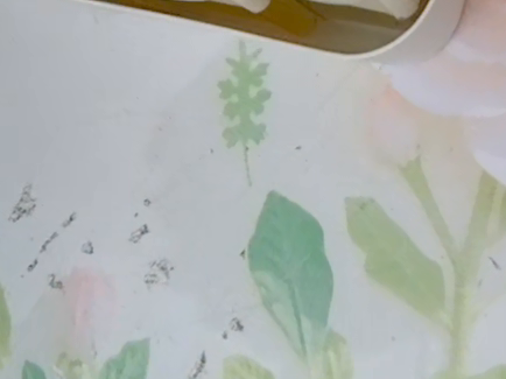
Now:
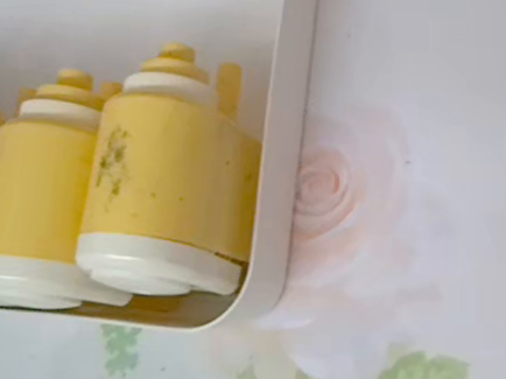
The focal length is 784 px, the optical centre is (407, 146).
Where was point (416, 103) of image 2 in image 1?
out of view
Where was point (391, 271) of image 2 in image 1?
out of view
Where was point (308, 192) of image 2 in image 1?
out of view
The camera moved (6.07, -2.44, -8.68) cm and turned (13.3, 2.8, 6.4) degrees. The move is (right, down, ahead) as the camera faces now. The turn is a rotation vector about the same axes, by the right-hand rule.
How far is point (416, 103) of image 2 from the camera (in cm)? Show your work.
In image 1: out of view, so can't triangulate
Estimated depth ≈ 34.0 cm
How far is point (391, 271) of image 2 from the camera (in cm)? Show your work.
In image 1: out of view, so can't triangulate
Estimated depth ≈ 32.3 cm
